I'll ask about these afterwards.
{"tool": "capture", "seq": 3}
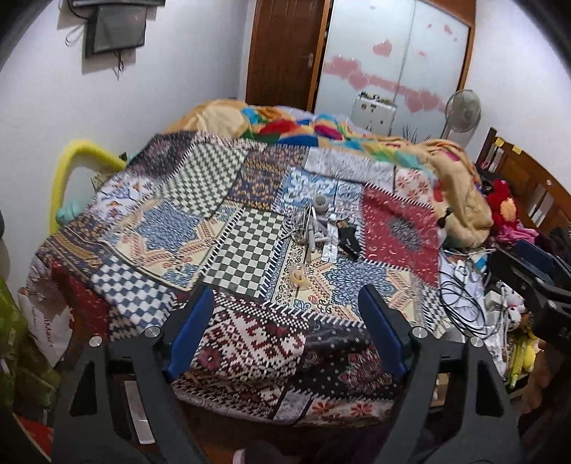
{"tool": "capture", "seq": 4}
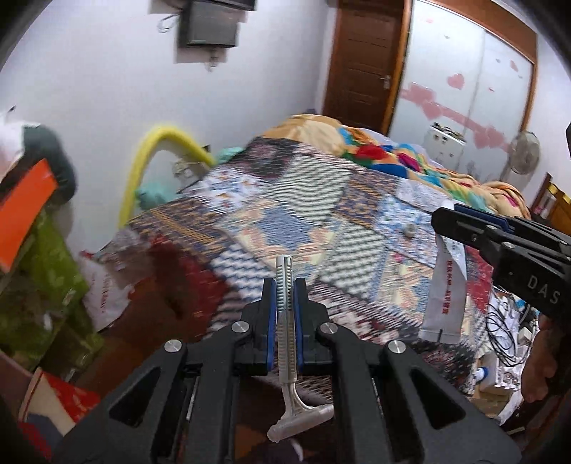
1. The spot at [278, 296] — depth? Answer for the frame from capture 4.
Around 110 millimeters.
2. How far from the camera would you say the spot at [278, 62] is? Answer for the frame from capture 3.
Around 2123 millimeters.
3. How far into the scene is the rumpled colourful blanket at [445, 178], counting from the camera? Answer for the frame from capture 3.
Around 615 millimeters.
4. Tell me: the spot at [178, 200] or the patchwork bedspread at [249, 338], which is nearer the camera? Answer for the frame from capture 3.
The patchwork bedspread at [249, 338].
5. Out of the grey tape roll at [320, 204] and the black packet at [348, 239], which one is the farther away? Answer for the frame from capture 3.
The grey tape roll.
